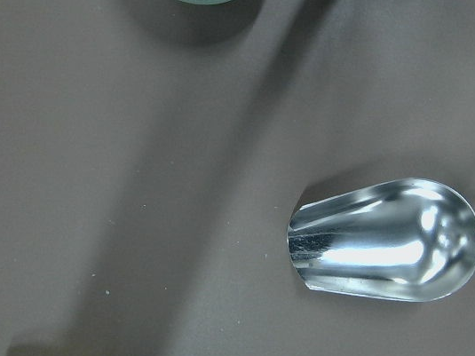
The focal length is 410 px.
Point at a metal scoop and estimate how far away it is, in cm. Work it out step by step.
Position in the image: (399, 240)
Opposite edges: (412, 178), (412, 301)
Span in the image = 301 − 178 = 123 px
Real span ≈ 9.9 cm
Depth = focal length × real span ÷ span in the image = 410 × 9.9 ÷ 123 = 33.0 cm
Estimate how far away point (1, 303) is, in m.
0.362
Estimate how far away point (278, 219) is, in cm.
36.0
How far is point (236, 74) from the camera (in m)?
0.358
